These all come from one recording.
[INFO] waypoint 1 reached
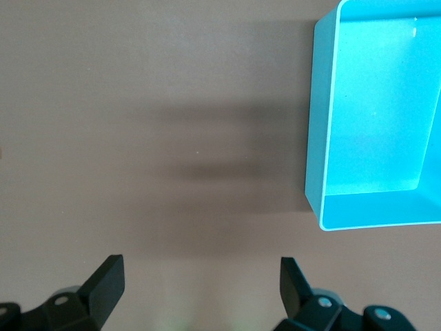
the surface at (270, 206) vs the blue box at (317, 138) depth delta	98 mm
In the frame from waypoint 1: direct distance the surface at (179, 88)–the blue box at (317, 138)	235 mm
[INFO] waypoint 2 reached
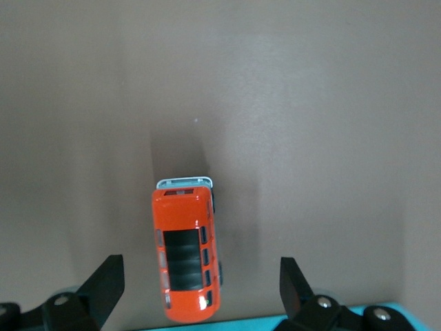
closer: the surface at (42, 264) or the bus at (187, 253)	the bus at (187, 253)
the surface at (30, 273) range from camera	263 mm
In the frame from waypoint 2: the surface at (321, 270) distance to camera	270 mm
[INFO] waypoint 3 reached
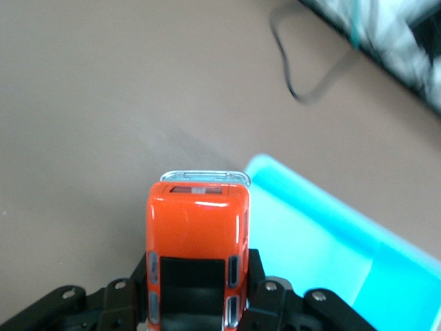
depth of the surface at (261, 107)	362 mm
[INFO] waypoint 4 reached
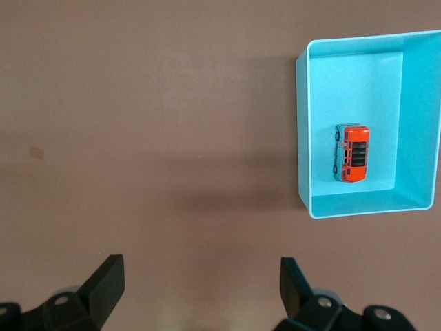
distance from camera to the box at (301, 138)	540 mm
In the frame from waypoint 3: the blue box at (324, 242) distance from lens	356 mm
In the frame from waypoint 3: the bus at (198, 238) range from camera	112 mm
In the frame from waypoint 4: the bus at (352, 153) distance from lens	518 mm
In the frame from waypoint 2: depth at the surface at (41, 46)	236 mm
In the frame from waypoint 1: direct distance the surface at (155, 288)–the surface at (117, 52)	461 mm
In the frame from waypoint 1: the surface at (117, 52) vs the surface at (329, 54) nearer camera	the surface at (329, 54)
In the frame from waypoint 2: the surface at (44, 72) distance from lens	239 mm
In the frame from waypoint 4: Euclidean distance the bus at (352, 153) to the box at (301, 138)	100 mm
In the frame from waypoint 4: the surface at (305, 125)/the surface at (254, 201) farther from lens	the surface at (254, 201)
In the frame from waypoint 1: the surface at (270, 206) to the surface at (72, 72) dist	409 mm
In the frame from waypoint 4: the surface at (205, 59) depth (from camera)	545 mm
